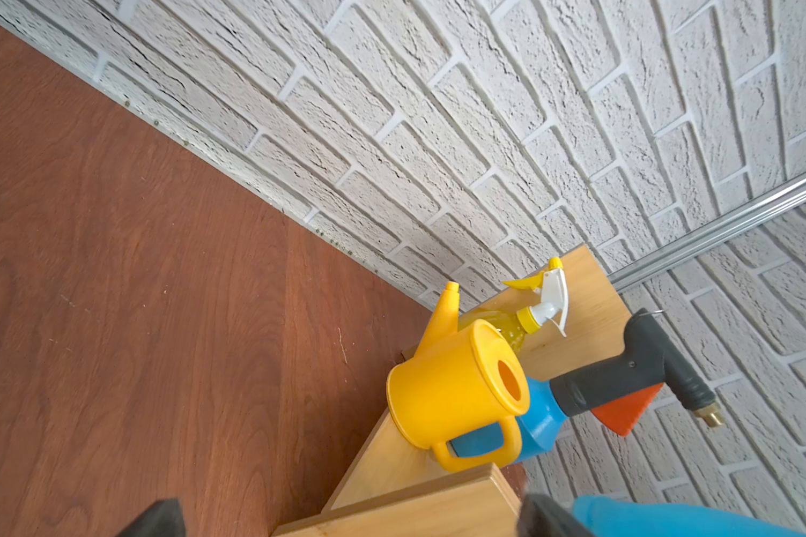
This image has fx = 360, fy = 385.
- Along the tool's pointing axis, how far past the tip is the translucent yellow spray bottle at x=521, y=323? Reply in plain English.
- 33.6 centimeters from the fingertips.
- If the end effector travels 40 centimeters straight along where it's pointed, does it stop short of the yellow watering can at x=457, y=390?
- no
- In this wrist-cam shot, is the yellow watering can at x=457, y=390 on the left or the right side of the fingers? Reply in plain English.
- Right for the yellow watering can at x=457, y=390.
- Left or right of the claw is the translucent yellow spray bottle at x=521, y=323? Reply in plain English.
- I'd say right.
